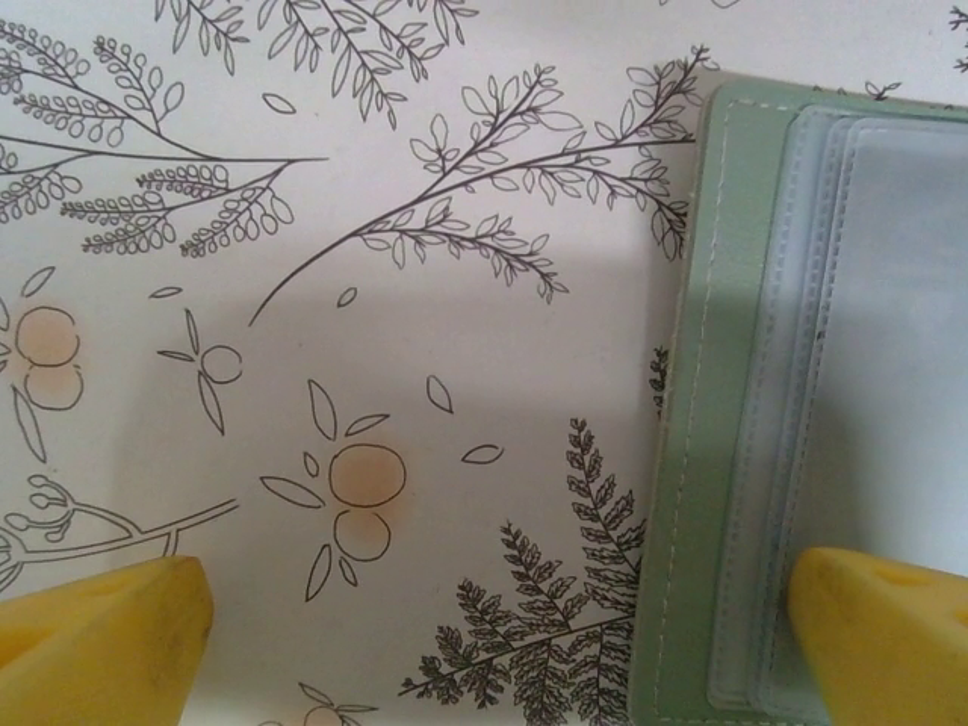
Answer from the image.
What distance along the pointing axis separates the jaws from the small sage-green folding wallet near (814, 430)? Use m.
0.010 meters ahead.
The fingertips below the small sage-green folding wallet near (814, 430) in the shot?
Yes.
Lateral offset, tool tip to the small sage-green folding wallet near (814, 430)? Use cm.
5.0 centimeters to the right, roughly.
